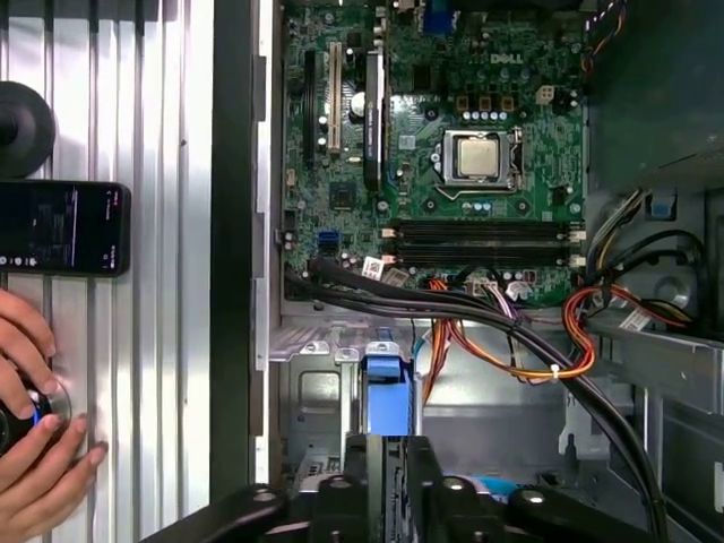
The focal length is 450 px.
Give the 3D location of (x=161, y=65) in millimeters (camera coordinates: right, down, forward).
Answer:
(-174, -184, 383)

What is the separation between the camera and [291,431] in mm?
376

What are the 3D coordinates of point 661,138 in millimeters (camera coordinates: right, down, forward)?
(188, -87, 279)

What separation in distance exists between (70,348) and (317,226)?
242mm

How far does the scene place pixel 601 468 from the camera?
0.332 m

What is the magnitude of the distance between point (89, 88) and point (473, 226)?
34.9 centimetres

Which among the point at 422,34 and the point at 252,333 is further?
the point at 422,34

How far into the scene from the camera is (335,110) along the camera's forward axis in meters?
0.354

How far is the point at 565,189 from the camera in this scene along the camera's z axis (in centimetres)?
35.5

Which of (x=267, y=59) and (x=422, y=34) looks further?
(x=422, y=34)

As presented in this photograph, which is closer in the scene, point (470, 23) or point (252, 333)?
point (252, 333)

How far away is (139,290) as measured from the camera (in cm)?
38.5

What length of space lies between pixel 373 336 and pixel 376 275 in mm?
40

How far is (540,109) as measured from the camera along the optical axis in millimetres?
362

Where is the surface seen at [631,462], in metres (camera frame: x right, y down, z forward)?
(0.155, 0.106, 0.254)

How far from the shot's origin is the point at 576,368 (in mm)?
279

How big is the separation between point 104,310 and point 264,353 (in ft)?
0.805

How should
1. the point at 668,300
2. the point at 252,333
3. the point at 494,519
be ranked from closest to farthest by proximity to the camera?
the point at 494,519 → the point at 252,333 → the point at 668,300

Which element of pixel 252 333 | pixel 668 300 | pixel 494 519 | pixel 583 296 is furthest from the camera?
pixel 668 300

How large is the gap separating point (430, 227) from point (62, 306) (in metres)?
0.323

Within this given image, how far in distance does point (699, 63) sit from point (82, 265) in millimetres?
453

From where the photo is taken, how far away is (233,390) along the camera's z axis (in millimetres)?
208

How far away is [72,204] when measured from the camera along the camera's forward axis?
0.371m
